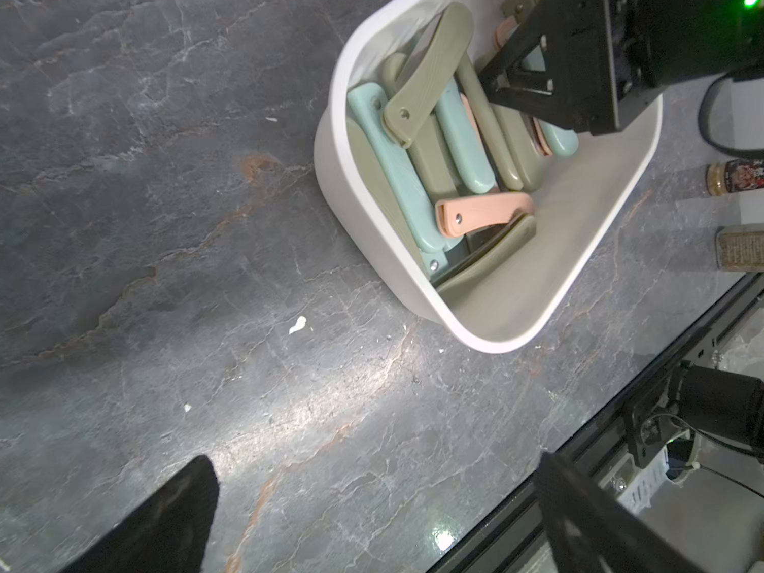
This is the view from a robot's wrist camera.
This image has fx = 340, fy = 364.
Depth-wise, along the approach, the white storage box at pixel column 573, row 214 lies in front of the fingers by 0.17 m.
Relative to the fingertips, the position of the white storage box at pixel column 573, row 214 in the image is higher.
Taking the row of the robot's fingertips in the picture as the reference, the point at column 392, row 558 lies below it.
